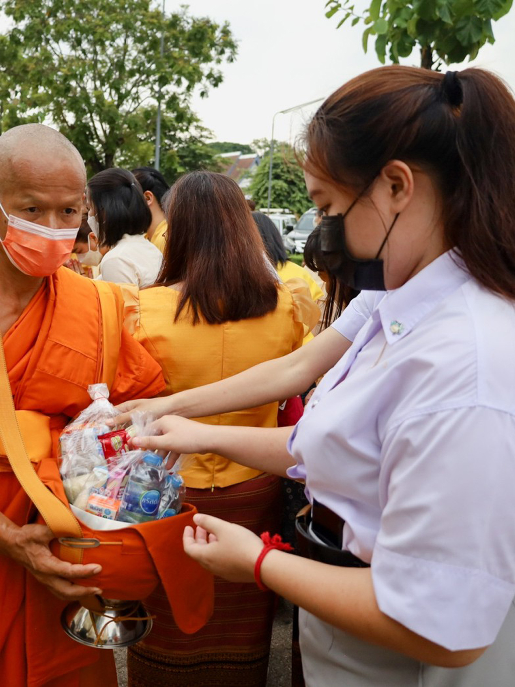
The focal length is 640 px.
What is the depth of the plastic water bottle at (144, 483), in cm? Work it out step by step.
Edge pixels: (150, 452), (134, 523)
Actual size ≈ 19.4 cm
Size in the image = √((150 - 134)² + (523 - 452)²) = 73 px
Distance = focal length × actual size / size in the image = 640 × 19.4 / 73 = 170.1 cm
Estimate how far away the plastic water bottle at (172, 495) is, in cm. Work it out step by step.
Edge pixels: (176, 472), (166, 517)
Actual size ≈ 12.7 cm
Size in the image = √((176 - 166)² + (517 - 472)²) = 46 px
Distance = focal length × actual size / size in the image = 640 × 12.7 / 46 = 176.7 cm
